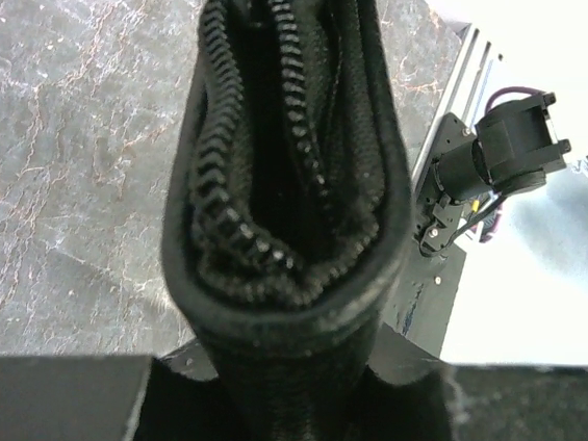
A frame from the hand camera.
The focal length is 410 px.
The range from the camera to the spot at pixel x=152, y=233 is 32.4cm.
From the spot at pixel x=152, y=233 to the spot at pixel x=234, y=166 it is 28.2cm.
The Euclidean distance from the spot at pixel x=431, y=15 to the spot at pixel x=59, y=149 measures 53.3cm.
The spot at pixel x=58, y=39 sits 32.9cm from the camera.
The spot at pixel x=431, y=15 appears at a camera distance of 59.5cm.
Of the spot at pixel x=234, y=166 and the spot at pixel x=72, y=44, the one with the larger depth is the spot at pixel x=72, y=44.
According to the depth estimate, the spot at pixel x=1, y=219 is 27.9cm from the camera.
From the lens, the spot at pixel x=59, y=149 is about 30.8cm away.
